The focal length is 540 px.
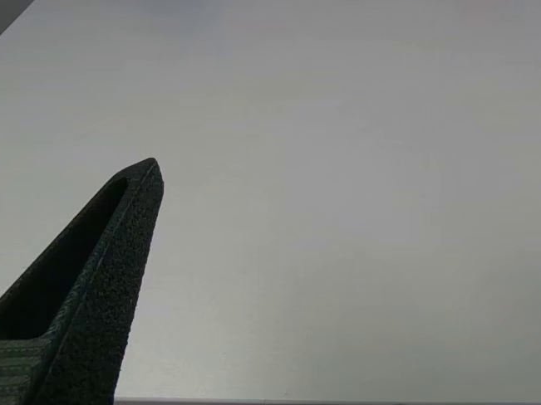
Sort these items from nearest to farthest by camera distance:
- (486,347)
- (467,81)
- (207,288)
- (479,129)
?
(486,347) < (207,288) < (479,129) < (467,81)

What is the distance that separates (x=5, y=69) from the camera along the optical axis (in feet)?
1.391

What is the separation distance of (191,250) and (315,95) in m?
0.150

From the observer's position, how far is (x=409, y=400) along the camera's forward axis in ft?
0.686

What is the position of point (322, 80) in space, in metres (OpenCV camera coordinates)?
(0.038, -0.087, 0.377)

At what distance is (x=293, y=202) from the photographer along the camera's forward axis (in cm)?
29.4

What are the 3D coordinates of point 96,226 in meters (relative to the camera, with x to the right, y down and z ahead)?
(-0.031, 0.004, 0.102)

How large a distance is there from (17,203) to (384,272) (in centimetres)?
20.5

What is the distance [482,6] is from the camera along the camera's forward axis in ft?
1.456

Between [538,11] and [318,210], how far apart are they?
30.2cm

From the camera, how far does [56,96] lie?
389 mm

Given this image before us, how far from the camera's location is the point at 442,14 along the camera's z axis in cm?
43.9

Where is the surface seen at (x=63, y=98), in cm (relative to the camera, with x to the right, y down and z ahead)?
(-14.2, -7.3, 38.8)

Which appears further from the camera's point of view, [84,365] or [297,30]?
[297,30]

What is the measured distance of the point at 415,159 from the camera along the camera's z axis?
0.309 meters

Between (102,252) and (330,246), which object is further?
(330,246)

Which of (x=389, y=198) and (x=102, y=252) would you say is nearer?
(x=102, y=252)

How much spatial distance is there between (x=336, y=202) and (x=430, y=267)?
65 millimetres

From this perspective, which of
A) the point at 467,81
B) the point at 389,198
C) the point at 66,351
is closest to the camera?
the point at 66,351

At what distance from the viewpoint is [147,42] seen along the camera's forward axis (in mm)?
438

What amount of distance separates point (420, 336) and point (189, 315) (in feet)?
0.342

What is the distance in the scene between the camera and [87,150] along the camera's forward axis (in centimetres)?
34.2

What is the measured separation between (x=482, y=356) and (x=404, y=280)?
0.049 metres
